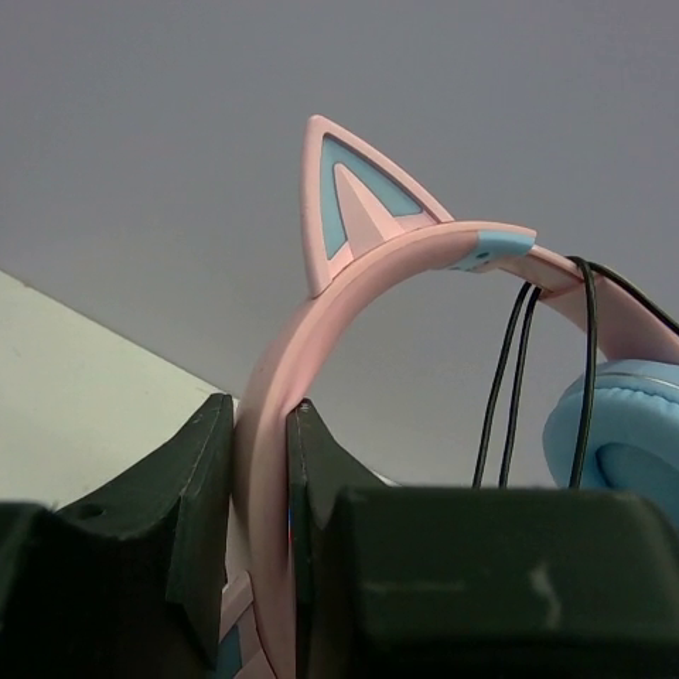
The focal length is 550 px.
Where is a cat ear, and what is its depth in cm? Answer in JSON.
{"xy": [360, 201], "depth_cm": 15.3}
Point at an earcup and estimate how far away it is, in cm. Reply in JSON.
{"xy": [659, 437], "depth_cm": 18.9}
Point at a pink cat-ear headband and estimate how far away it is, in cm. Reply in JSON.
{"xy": [376, 229], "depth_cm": 15.1}
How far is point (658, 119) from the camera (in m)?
0.52
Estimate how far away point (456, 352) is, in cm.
69.8
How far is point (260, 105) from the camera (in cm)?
58.6
